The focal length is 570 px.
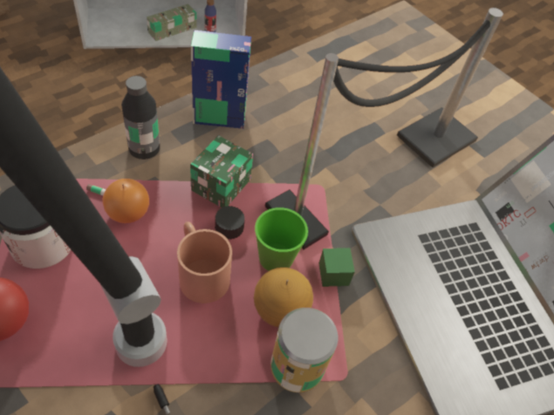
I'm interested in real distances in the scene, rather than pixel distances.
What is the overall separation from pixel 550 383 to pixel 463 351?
0.412 feet

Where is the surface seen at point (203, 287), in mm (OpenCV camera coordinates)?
(-101, 110, 787)

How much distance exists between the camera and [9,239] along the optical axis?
0.77 m

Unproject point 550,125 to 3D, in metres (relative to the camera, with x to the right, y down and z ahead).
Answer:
(0.546, -0.163, 1.131)

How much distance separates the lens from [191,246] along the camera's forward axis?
0.82 metres

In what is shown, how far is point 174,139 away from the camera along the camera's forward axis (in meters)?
1.01

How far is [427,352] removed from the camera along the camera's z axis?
80.3 centimetres

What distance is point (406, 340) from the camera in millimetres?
811

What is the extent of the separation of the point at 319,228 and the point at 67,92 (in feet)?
5.11

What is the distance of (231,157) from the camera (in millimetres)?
905

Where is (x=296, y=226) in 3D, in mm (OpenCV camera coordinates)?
(29, 28, 850)

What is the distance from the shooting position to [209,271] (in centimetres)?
85.3

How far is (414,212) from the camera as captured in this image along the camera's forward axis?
3.123 ft

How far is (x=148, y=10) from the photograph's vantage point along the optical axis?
8.048ft
